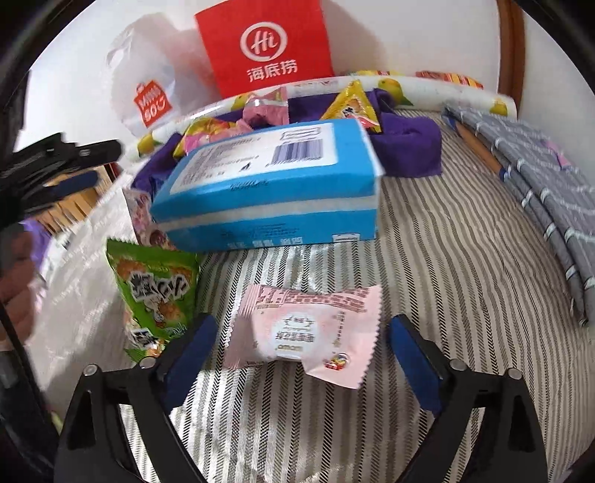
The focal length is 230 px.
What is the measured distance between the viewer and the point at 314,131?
0.476ft

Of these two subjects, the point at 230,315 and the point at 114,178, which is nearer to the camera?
the point at 230,315

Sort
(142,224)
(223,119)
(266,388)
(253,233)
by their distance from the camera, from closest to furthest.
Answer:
1. (266,388)
2. (253,233)
3. (142,224)
4. (223,119)

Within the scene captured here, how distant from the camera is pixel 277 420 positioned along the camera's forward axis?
9.3 cm

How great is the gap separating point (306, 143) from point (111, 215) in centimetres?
35.4

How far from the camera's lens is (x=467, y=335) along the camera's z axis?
99 mm

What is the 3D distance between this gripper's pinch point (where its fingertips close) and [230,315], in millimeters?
46

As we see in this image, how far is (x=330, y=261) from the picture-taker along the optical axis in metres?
0.15

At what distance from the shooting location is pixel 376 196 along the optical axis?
0.397 feet

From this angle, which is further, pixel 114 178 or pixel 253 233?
pixel 114 178

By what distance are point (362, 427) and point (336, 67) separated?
590mm

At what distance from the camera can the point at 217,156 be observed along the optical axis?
0.495 feet

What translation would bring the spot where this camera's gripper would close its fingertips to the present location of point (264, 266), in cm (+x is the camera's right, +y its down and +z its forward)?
(-2.7, -2.7, 2.3)

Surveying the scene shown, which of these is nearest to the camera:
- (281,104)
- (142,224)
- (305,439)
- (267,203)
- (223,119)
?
(305,439)

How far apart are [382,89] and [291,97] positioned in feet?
0.50

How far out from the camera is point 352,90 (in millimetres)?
220

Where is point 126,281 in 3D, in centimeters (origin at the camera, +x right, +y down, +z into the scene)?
(-9.4, 1.5, 9.6)

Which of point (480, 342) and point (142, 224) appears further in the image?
point (142, 224)

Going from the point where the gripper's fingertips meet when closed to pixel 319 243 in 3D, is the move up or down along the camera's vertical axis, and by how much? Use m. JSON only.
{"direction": "up", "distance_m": 0.043}

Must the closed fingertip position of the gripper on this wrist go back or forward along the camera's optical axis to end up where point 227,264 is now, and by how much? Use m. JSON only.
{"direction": "forward", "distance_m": 0.031}

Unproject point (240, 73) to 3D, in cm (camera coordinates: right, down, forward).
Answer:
(-11.9, -34.4, 32.8)

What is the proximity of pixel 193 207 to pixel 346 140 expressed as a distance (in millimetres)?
107

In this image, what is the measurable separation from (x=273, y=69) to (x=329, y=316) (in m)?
0.43

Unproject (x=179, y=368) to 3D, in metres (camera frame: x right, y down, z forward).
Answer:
(-0.047, 0.044, 0.070)

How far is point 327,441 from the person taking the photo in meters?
0.08

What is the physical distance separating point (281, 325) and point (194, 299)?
0.07m

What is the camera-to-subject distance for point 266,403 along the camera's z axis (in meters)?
0.10
